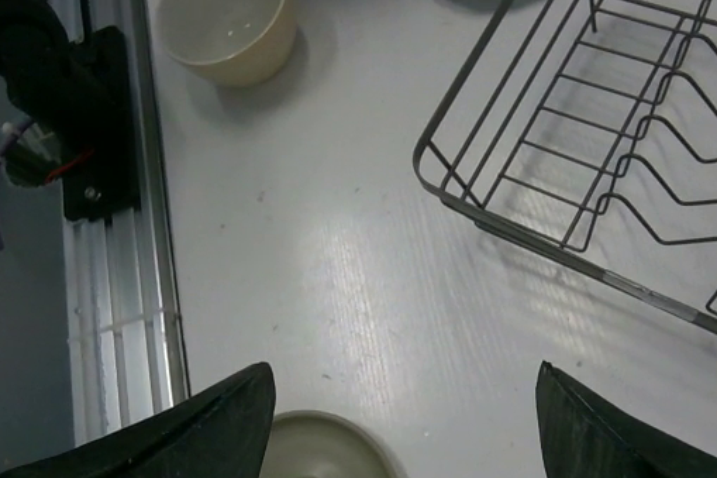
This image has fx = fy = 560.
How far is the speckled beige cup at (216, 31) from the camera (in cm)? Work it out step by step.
True size ~ 11.6 cm
Opposite edges: (159, 31), (296, 31)
Apparent size = 296 - 159 = 137 px
Distance = focal length * true size / apparent size = 560 * 11.6 / 137 = 47.4 cm
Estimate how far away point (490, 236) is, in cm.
41.0
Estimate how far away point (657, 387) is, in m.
0.358
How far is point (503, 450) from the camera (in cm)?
36.8
